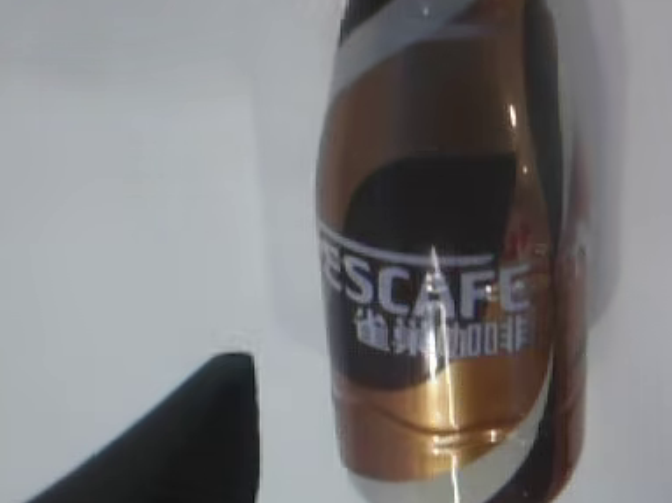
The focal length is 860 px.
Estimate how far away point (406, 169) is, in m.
0.155
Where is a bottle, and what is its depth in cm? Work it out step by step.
Pixel: (450, 190)
Edges: (320, 165), (578, 165)
Size in the image = 578 - 320 = 258 px
Real size ~ 5.0 cm
Depth = focal length * real size / size in the image = 860 * 5.0 / 258 = 16.7 cm
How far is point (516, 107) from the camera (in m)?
0.155
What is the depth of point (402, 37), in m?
0.153
